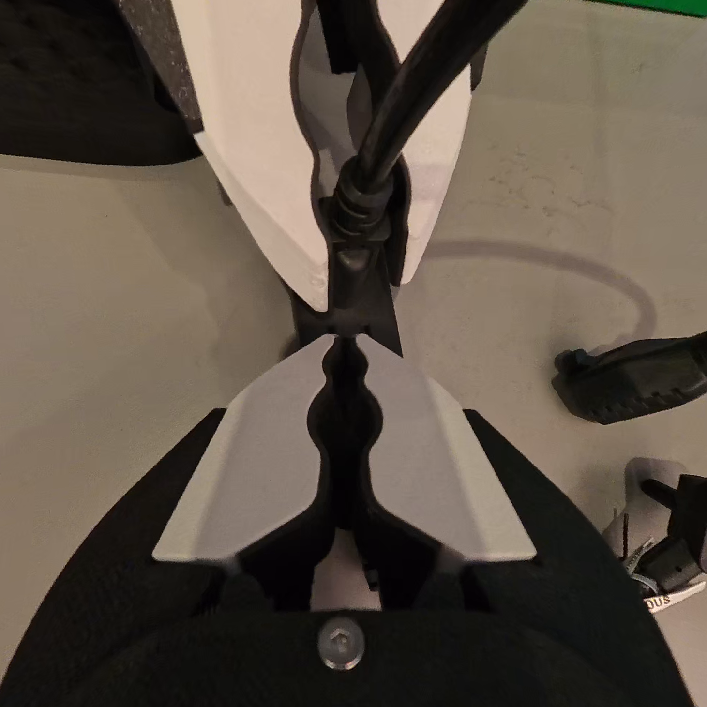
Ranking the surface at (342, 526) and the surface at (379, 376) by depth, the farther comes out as the surface at (342, 526).
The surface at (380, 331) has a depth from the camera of six inches.
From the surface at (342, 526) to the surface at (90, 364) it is five inches.
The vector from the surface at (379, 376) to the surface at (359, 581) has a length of four inches.
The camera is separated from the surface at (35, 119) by six inches.
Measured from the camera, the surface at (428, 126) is four inches away.
